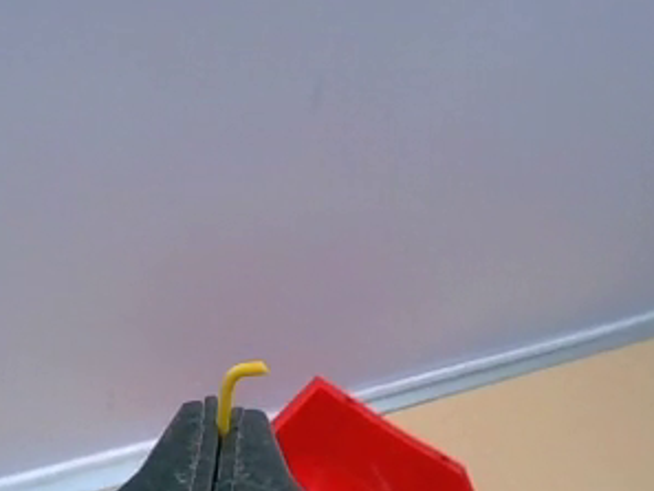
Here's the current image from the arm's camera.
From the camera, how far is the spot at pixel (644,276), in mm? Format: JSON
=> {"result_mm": 915}
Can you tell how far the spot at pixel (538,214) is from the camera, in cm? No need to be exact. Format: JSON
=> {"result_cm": 75}
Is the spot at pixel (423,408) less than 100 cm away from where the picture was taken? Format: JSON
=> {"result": true}
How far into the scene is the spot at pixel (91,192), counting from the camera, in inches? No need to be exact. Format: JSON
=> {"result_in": 21}
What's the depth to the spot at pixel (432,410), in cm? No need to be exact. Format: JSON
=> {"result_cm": 80}
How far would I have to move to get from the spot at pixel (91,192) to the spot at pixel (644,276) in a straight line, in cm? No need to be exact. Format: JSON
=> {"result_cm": 62}
